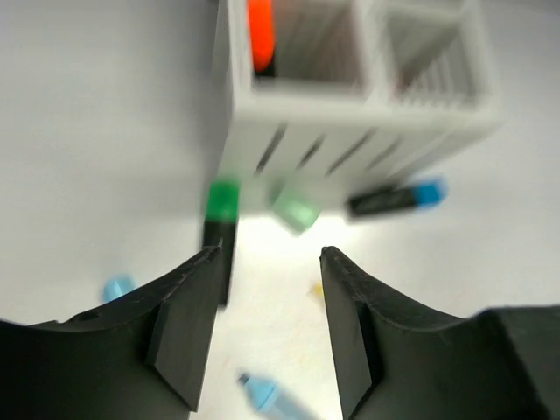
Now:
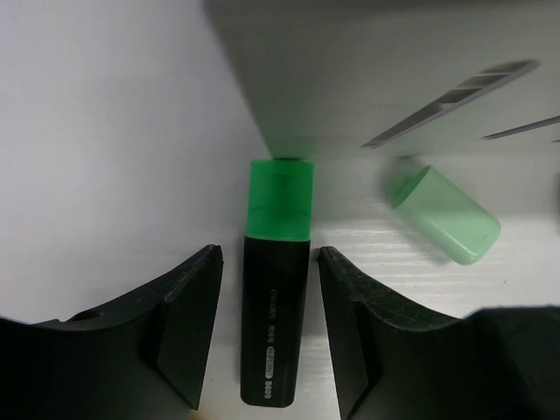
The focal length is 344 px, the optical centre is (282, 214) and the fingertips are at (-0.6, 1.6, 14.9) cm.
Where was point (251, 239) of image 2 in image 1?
[209, 221]
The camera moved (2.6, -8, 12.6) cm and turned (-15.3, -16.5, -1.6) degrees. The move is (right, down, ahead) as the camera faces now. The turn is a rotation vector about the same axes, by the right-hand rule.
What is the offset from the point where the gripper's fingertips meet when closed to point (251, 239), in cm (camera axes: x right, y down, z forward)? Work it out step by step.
Match in image 1: (209, 221)
Lens distortion: small
With the camera's turn undone = (209, 221) rotated by (15.3, 16.5, 1.6) degrees = (310, 127)
Shift in y = 127 - 239 = -112 px
Pixels from centre = 127 - 214 = -87 px
Depth = (focal length * move down - pixels from centre * move ahead) / shift = (344 * (-8) - (-87) * 12.6) / (-112) = (-2752 - (-1096.2)) / (-112) = -1655.8 / (-112) = 14.8 cm
Right of the camera = (x - centre x) * depth / focal length = (251 - 282) * 14.8 / 344 = -1.3 cm
Down from the camera = (y - centre y) * depth / focal length = (239 - 214) * 14.8 / 344 = 1.1 cm
Offset = (right, down, depth) - fingertips = (-1.3, 1.1, 14.8) - (-0.6, 1.6, 14.9) = (-0.7, -0.5, -0.1) cm
Between the fingers? yes
